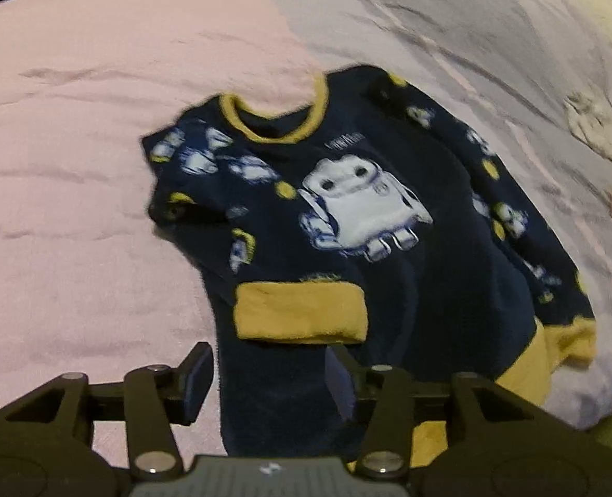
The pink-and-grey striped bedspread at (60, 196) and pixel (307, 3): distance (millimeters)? 670 millimeters
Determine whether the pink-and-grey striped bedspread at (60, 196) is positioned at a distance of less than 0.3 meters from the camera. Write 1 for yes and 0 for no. 0
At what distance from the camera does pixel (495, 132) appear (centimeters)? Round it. 58 centimeters
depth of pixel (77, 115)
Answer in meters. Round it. 0.53 meters
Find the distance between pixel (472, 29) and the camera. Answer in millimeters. 703 millimeters
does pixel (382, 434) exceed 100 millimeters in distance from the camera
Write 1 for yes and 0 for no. 0
